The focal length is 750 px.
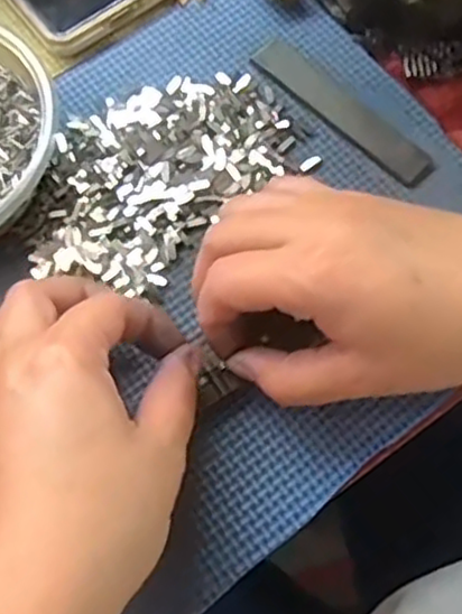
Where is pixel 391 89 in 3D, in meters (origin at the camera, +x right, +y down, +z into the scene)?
(0.078, -0.106, 0.364)

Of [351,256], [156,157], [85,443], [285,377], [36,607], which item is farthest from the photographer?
[156,157]

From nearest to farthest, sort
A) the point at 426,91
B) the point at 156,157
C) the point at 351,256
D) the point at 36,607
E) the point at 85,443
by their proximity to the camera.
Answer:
the point at 36,607 → the point at 85,443 → the point at 351,256 → the point at 156,157 → the point at 426,91

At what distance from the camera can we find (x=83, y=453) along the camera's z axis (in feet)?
0.724

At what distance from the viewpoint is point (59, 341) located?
23.7 centimetres

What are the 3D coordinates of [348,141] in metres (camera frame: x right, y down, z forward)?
(0.055, -0.078, 0.353)

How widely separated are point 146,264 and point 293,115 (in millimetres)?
103

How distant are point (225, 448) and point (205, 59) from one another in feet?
0.623

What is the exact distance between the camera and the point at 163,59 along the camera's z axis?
36.8cm

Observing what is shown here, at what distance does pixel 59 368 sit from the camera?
9.04 inches

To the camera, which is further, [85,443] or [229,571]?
[229,571]

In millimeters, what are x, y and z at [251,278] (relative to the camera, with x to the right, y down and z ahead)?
(7, -10, 262)

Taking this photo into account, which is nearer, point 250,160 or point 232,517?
point 232,517

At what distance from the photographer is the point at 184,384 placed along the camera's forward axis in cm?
27.0

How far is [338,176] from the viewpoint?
349 millimetres

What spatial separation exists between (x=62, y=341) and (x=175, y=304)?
0.306ft

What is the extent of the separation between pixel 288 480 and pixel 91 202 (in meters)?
0.147

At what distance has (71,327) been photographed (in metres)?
0.247

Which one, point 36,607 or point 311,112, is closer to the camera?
point 36,607

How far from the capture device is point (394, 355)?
0.263m

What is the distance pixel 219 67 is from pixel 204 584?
9.26 inches

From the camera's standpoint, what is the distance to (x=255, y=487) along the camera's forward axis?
0.301 meters

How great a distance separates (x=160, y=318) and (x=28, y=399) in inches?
2.86
